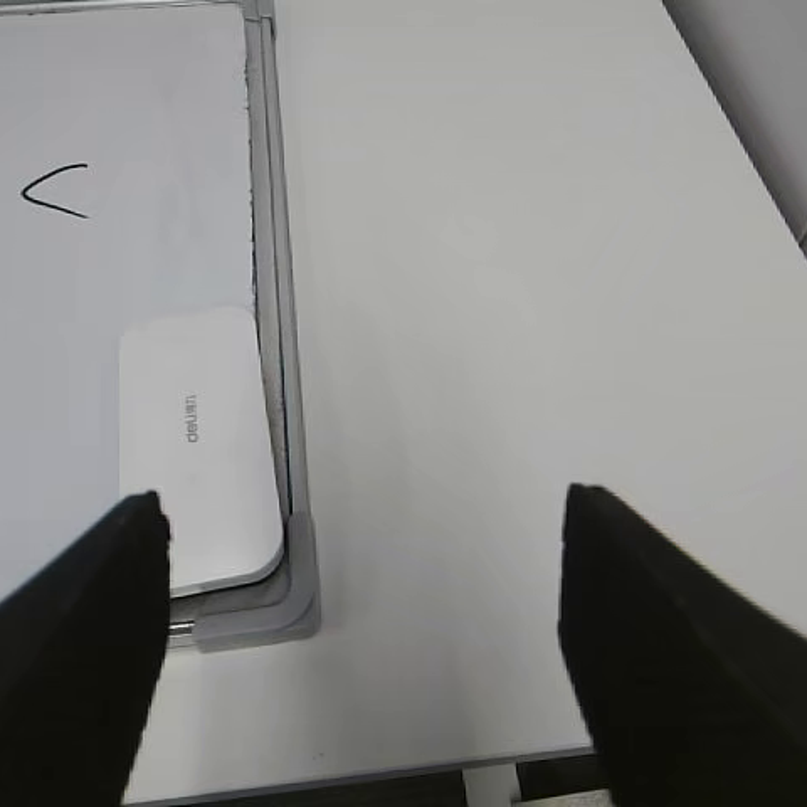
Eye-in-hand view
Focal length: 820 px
Q1. Approach-axis distance from fingertips to the eraser located at (200,446), please. In millimeters, please. No need to be exact.
A1. 205

